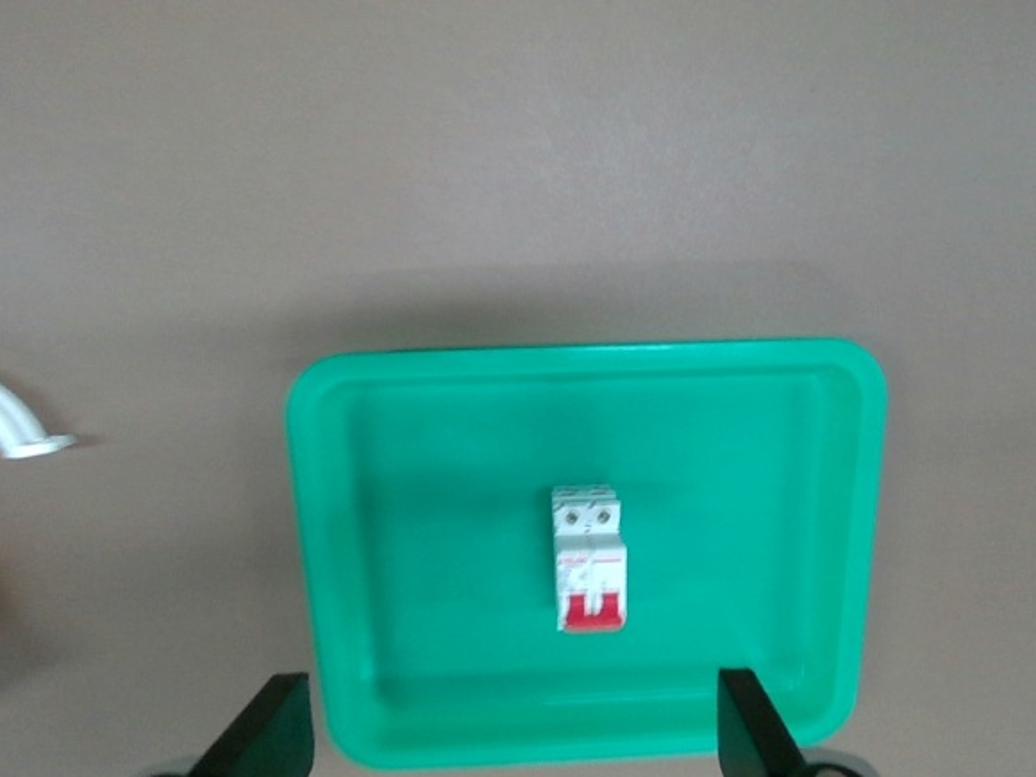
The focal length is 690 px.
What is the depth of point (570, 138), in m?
0.366
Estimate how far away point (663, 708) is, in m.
0.450
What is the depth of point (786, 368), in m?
0.398
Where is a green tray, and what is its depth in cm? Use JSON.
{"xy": [736, 451], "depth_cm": 41.5}
